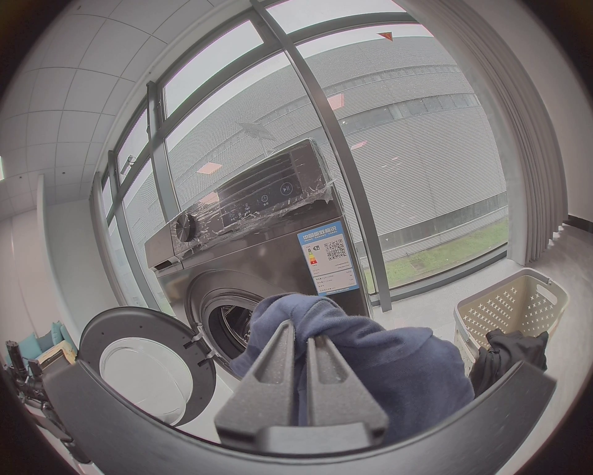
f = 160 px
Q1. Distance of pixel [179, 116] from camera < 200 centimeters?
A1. Yes.

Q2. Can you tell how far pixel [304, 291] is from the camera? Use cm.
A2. It's 25.8 centimeters away.

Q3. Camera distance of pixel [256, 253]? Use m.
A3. About 0.264 meters.

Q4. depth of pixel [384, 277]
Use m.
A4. Roughly 0.841 meters from the viewpoint.

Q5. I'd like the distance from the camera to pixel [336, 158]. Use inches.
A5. Roughly 31.6 inches from the viewpoint.

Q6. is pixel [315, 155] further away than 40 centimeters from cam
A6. No.

